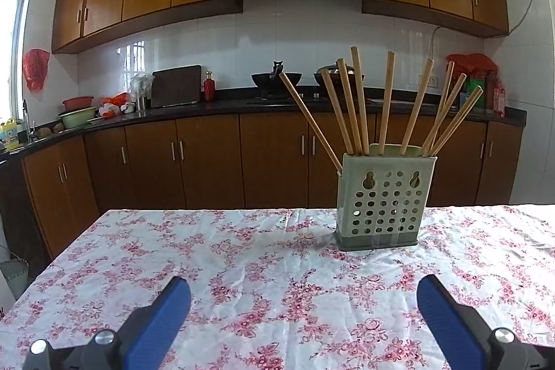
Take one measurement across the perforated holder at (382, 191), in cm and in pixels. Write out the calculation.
Physical size ≈ 15.4 cm
Edges: (382, 247), (389, 145)
Size in pixels = √((389 − 382)² + (247 − 145)²) = 102 px
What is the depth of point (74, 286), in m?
0.272
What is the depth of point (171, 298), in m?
0.095
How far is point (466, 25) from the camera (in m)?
1.497
